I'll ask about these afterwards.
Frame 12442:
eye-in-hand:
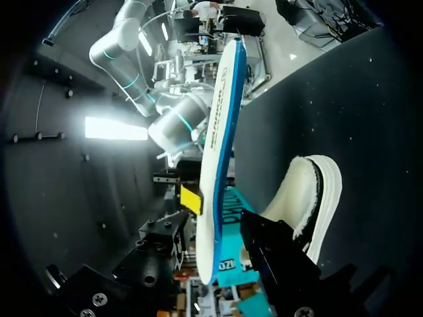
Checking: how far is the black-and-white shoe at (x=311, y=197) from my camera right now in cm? I'd say 12.8 centimeters.
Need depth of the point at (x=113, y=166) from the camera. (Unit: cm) I'd estimate 248.1 centimeters.
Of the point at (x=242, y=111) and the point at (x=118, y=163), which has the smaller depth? The point at (x=242, y=111) is closest.
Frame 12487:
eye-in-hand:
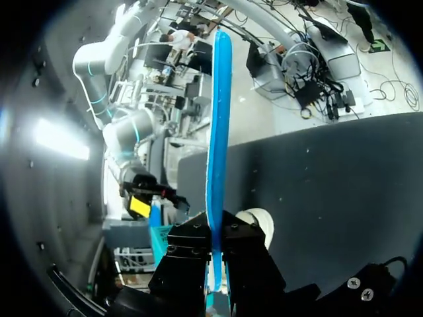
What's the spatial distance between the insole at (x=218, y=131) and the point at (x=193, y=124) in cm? Approximately 238.8 centimeters.
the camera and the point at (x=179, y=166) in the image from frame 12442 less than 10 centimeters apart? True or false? False.
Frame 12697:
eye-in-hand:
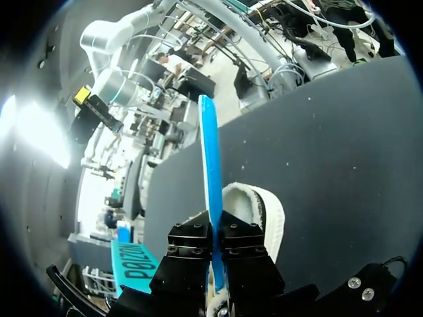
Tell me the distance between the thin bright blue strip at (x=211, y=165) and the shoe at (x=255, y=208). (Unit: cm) Roughly 5.8 centimeters.
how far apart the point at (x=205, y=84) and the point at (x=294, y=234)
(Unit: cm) 224.9 centimeters or so.
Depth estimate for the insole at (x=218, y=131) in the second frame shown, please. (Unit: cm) Close to 7.1 centimeters.
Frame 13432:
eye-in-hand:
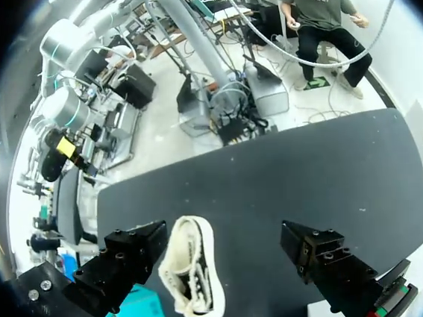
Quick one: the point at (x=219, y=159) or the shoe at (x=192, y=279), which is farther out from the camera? It would be the point at (x=219, y=159).
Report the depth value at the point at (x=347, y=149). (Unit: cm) 23.5 centimeters, roughly.
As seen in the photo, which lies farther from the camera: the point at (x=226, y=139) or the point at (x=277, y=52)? The point at (x=277, y=52) is deeper.
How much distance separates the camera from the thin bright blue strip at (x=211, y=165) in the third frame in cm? Estimated at 9.3 centimeters.
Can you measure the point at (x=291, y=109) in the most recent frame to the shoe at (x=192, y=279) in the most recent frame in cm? About 115.8 centimeters, straight-line.
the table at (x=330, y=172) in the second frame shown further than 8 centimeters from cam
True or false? True.
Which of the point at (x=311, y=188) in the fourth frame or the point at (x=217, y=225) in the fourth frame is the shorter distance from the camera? the point at (x=311, y=188) in the fourth frame
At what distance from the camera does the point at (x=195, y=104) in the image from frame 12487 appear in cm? It's 218.8 centimeters away.
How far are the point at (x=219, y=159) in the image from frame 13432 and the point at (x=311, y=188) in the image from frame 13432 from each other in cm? It's about 21.1 centimeters.
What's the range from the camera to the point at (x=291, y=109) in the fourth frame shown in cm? The point at (x=291, y=109) in the fourth frame shown sits about 100.8 centimeters away.
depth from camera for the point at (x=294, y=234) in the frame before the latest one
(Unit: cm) About 12.1 centimeters.
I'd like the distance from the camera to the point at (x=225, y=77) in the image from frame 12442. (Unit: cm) 9.4 centimeters, roughly.
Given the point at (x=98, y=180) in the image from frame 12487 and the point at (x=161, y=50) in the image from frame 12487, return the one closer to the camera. The point at (x=161, y=50) in the image from frame 12487, by the look of it.
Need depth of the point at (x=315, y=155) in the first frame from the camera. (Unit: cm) Roughly 15.6 centimeters from the viewpoint.
